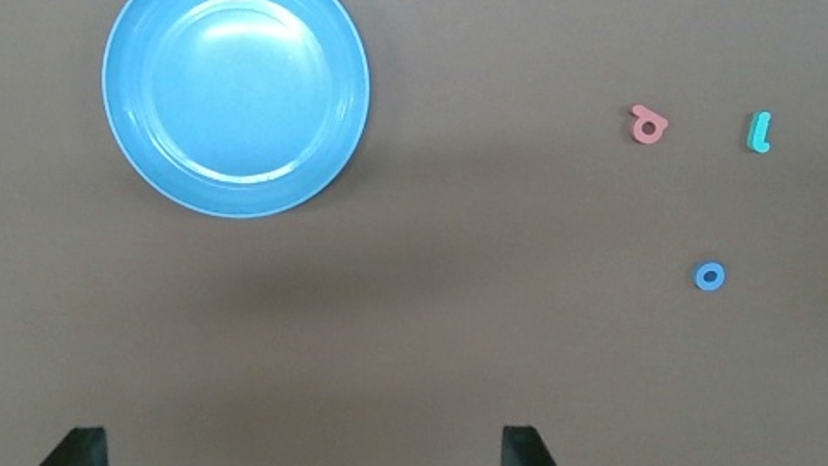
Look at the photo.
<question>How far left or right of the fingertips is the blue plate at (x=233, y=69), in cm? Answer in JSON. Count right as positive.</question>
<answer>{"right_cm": -7.9}</answer>
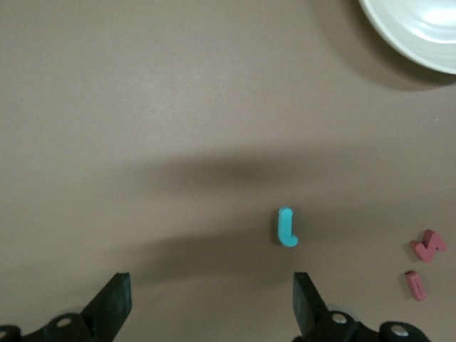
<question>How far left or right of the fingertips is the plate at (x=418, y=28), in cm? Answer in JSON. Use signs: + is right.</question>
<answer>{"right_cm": 15.6}</answer>
